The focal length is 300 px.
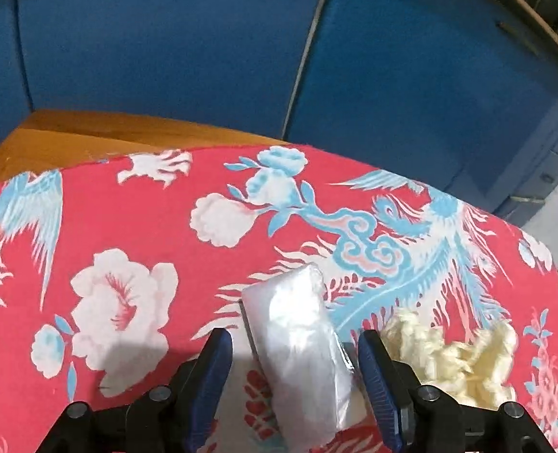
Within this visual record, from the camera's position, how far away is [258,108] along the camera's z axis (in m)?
0.411

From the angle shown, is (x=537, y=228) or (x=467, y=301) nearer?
(x=467, y=301)

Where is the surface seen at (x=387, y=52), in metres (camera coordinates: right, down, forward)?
(0.152, -0.263, 0.366)

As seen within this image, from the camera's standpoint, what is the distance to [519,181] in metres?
0.748

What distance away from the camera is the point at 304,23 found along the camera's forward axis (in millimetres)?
316

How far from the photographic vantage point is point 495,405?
0.079 meters

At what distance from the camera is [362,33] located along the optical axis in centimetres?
33.8

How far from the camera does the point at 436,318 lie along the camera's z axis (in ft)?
0.490

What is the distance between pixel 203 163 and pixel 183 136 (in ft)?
0.127

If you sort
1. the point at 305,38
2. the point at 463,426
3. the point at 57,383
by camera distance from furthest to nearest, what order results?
the point at 305,38 > the point at 57,383 > the point at 463,426

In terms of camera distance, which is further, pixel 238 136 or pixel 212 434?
pixel 238 136

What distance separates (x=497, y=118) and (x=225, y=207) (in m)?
0.658

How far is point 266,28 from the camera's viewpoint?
314 millimetres

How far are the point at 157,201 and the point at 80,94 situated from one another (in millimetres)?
283

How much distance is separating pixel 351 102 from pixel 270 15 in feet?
0.638

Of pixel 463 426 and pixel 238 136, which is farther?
pixel 238 136

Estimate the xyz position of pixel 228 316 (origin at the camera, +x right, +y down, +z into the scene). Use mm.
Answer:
(-24, 41, 133)

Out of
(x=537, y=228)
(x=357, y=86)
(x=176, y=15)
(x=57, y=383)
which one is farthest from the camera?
(x=537, y=228)

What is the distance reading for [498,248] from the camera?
0.659 ft

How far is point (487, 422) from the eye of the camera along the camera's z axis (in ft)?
0.181

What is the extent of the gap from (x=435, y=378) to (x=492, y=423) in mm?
39

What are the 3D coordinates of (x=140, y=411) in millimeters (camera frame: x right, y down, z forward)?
(-39, 49, 63)

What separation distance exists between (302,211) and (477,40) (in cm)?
47.2
